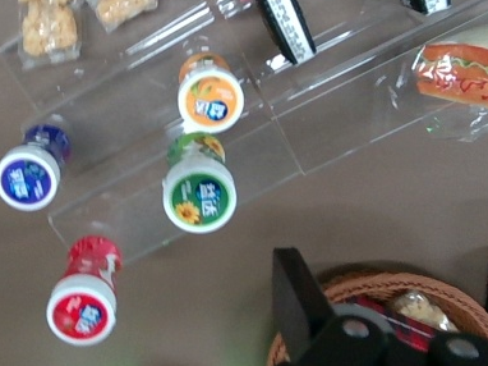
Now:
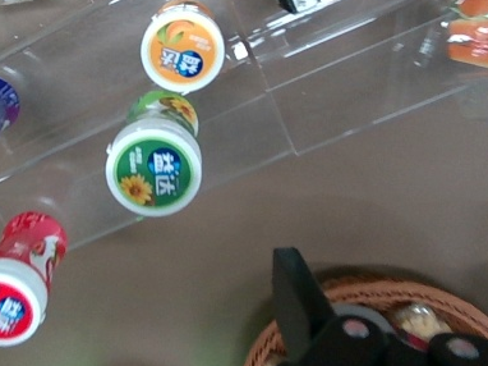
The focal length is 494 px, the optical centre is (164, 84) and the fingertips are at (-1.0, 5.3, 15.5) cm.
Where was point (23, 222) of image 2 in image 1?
[86, 244]
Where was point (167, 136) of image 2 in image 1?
[209, 171]
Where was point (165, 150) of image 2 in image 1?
[208, 181]
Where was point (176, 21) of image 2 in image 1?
[205, 78]
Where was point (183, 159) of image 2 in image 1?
[222, 187]
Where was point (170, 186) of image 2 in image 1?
[213, 208]
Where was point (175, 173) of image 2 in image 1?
[217, 198]
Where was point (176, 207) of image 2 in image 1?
[217, 224]
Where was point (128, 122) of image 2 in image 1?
[173, 159]
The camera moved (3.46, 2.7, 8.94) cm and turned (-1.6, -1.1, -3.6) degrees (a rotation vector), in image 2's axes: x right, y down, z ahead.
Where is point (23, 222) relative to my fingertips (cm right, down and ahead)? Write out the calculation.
Match in image 1: (86, 244)
Lens distortion: small
With the camera's turn undone = (86, 244) rotated by (1.6, 1.1, 3.6) degrees = (87, 224)
Parallax in x = 87 - 23 = 64 px
Pixels from centre = 87 - 164 = -77 px
Depth = (focal length * move right - pixels from centre * move ahead) / parallax = (494 * 3.46 - (-77) * 8.94) / 64 = (1709.24 - (-688.38)) / 64 = 2397.62 / 64 = 37.5 cm
Right of the camera = (x - centre x) * depth / focal length = (23 - 164) * 37.5 / 494 = -10.7 cm
Down from the camera = (y - centre y) * depth / focal length = (222 - 84) * 37.5 / 494 = 10.5 cm
From the fingertips = (right, down, depth) - fingertips = (-10.7, 10.5, 37.5) - (-1.0, 5.3, 15.5) = (-9.7, 5.2, 22.0) cm
Between the fingers? no
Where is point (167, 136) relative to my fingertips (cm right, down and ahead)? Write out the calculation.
Match in image 1: (209, 171)
Lens distortion: small
With the camera's turn undone = (209, 171) rotated by (1.6, 1.1, 3.6) degrees = (213, 160)
Parallax in x = 213 - 167 = 46 px
Pixels from centre = 213 - 164 = 49 px
Depth = (focal length * move right - pixels from centre * move ahead) / parallax = (494 * 3.46 - 49 * 8.94) / 46 = (1709.24 - 438.06) / 46 = 1271.18 / 46 = 27.6 cm
Right of the camera = (x - centre x) * depth / focal length = (167 - 164) * 27.6 / 494 = 0.2 cm
Down from the camera = (y - centre y) * depth / focal length = (136 - 84) * 27.6 / 494 = 2.9 cm
From the fingertips = (right, down, depth) - fingertips = (0.2, 2.9, 27.6) - (-1.0, 5.3, 15.5) = (1.2, -2.4, 12.1) cm
Between the fingers? no
